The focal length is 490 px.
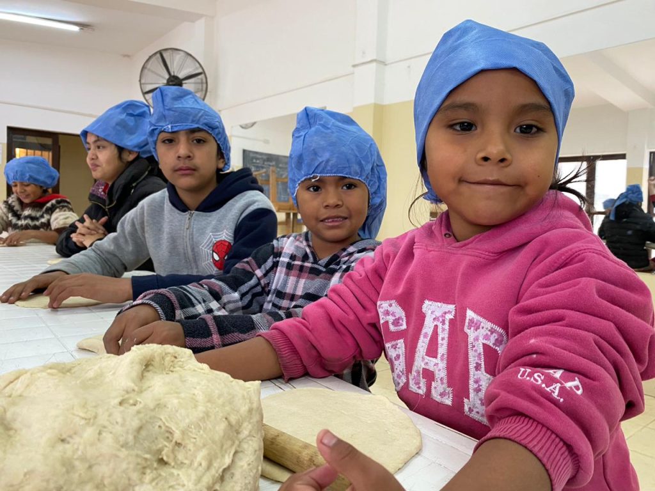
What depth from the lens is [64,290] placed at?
1273 mm

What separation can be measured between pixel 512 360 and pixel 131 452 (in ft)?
1.35

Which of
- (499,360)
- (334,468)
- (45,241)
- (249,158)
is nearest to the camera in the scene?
(334,468)

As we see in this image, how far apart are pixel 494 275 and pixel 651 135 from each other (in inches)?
226

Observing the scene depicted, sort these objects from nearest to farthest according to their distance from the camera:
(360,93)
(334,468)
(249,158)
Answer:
(334,468)
(360,93)
(249,158)

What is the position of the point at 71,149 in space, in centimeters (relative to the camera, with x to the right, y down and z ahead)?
(-521, -196, 991)

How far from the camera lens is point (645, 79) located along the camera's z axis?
14.5 ft

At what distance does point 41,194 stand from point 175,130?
2.67m

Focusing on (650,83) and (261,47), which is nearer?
(650,83)

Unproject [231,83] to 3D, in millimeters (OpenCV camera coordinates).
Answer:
(-1161, -1968, 5914)

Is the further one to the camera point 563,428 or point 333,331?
point 333,331

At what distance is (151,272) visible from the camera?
2.13 m

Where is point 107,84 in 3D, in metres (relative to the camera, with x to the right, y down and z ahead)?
(-3.57, -2.63, 7.93)

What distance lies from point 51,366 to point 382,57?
3915 mm

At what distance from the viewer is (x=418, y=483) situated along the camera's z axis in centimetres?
53

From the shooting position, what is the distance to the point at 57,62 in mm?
7516

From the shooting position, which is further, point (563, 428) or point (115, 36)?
point (115, 36)

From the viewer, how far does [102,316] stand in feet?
4.07

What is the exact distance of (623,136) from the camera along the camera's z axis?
5680 millimetres

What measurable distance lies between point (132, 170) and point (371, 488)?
2.14 meters

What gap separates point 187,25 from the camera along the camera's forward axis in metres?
6.55

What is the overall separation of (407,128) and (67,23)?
5.41 meters

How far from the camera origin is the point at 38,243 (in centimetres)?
323
